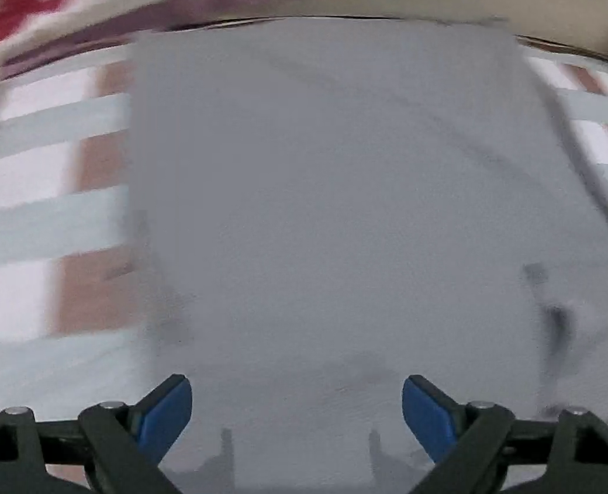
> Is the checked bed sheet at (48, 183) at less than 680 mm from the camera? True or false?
true
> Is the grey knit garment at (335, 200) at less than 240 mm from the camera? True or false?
false
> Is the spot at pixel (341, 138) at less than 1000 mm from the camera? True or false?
true
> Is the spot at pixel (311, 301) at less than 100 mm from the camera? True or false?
false
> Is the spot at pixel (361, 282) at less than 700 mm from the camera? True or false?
true
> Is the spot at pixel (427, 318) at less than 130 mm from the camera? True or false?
false
